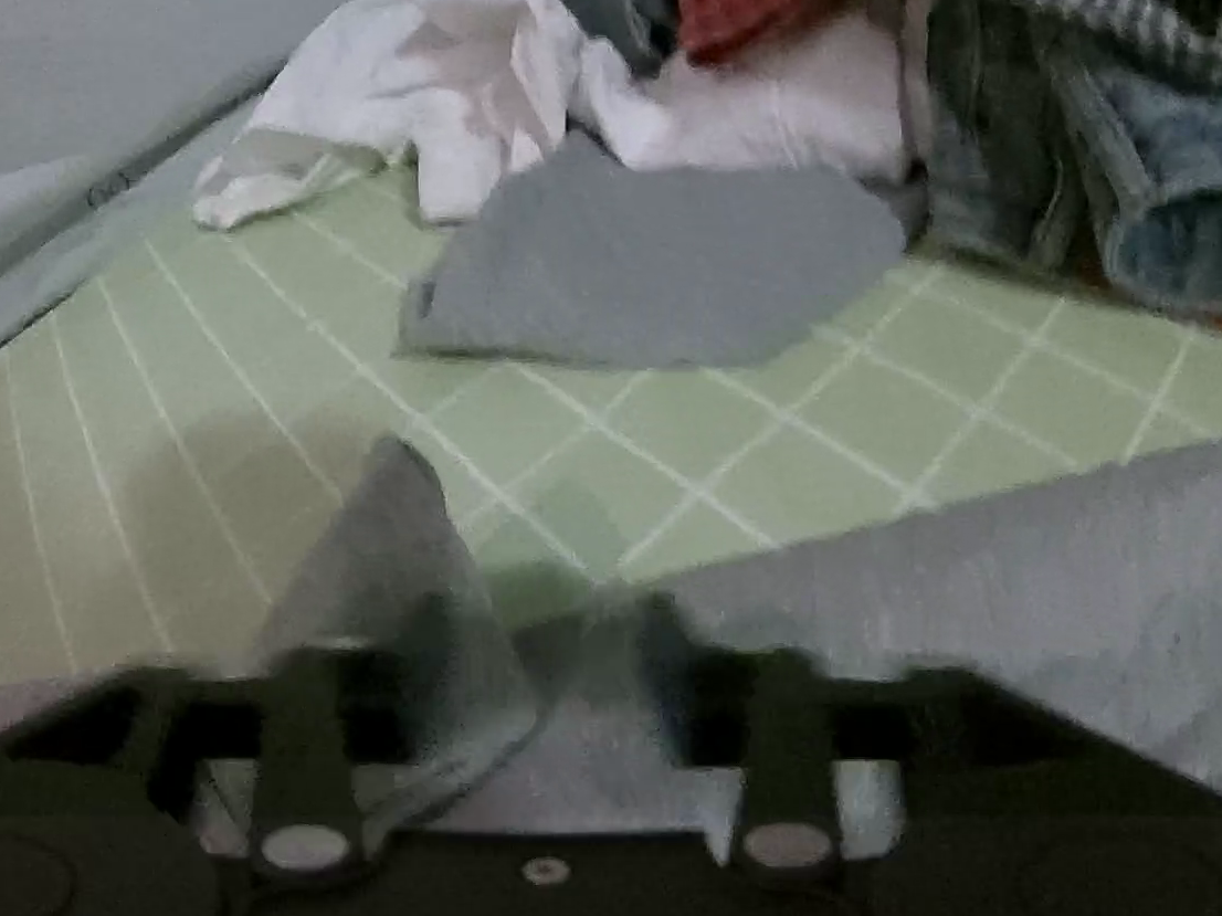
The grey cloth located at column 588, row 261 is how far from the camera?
It's roughly 29.3 cm from the lens.
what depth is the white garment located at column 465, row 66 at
The camera is 42.9 cm from the white garment located at column 465, row 66.
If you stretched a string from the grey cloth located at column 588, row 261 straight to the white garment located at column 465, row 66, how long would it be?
Approximately 20.1 cm.
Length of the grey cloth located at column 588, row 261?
Around 15.4 cm, longest side.
